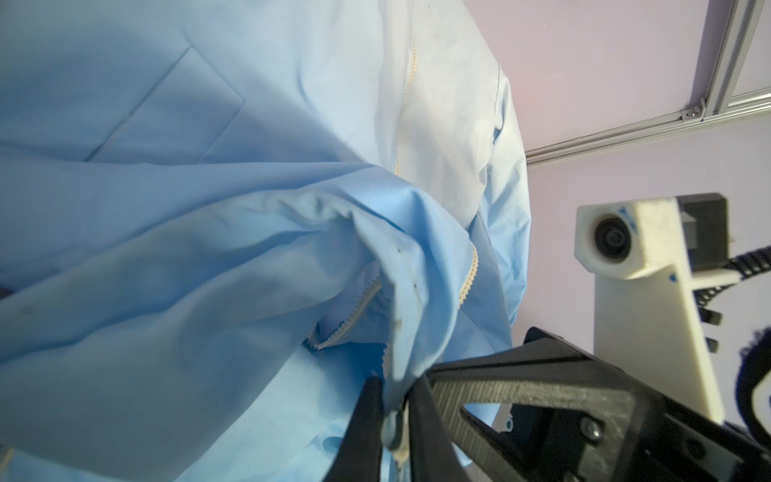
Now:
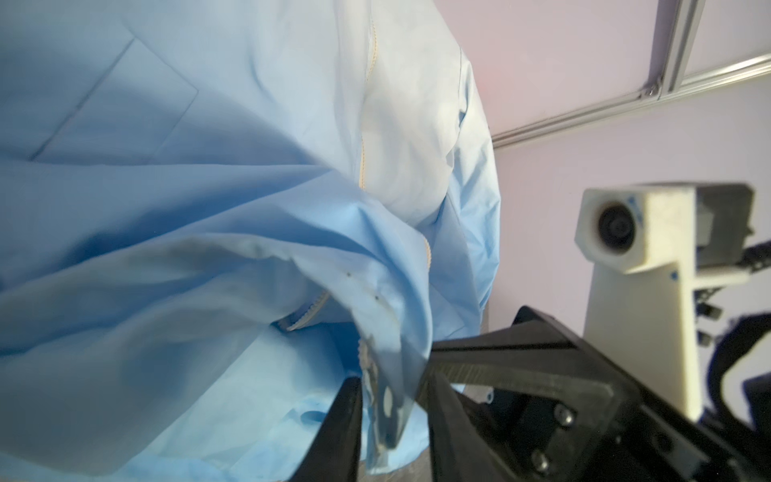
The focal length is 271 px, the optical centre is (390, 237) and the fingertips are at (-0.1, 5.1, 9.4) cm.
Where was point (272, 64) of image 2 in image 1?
[317, 76]
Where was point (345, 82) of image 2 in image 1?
[384, 96]
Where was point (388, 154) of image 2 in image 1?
[420, 170]
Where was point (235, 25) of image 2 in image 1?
[287, 36]
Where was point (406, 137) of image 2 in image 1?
[441, 151]
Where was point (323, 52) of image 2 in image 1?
[367, 66]
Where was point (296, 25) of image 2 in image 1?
[343, 38]
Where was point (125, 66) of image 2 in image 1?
[178, 74]
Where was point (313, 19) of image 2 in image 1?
[359, 33]
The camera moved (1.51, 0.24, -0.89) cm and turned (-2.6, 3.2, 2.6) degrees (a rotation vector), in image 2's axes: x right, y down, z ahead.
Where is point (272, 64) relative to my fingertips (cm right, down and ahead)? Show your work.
Match in image 1: (317, 76)
Lens distortion: small
Without the rotation = (317, 76) rotated by (2.6, -3.2, -2.6) degrees = (290, 60)
Disparity in x = 290 - 272 = 18 px
Pixels from centre = 290 - 390 = -100 px
Depth = (focal length × move right - pixels from centre × move ahead) / disparity = (271 × 1.51 - (-100) × (-0.89)) / 18 = (409.21 - 89) / 18 = 320.21 / 18 = 17.8 cm
Right of the camera ≈ -7.8 cm
Down from the camera ≈ -10.7 cm
From the fingertips = (right, down, depth) - fingertips = (-7.8, -10.7, 17.8) - (-0.1, 5.1, 9.4) = (-7.7, -15.8, 8.4) cm
If I closed now, would that point be between the fingertips? no
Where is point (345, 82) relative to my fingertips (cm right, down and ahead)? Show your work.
Match in image 1: (384, 96)
Lens distortion: small
Without the rotation = (384, 96) rotated by (2.6, -3.2, -2.6) degrees = (362, 80)
Disparity in x = 362 - 345 = 17 px
Pixels from centre = 362 - 390 = -28 px
Depth = (focal length × move right - pixels from centre × move ahead) / disparity = (271 × 1.51 - (-28) × (-0.89)) / 17 = (409.21 - 24.92) / 17 = 384.29 / 17 = 22.6 cm
Right of the camera ≈ -3.8 cm
Down from the camera ≈ -12.1 cm
From the fingertips = (right, down, depth) - fingertips = (-3.8, -12.1, 22.6) - (-0.1, 5.1, 9.4) = (-3.7, -17.2, 13.2) cm
If I closed now, would that point be between the fingertips? no
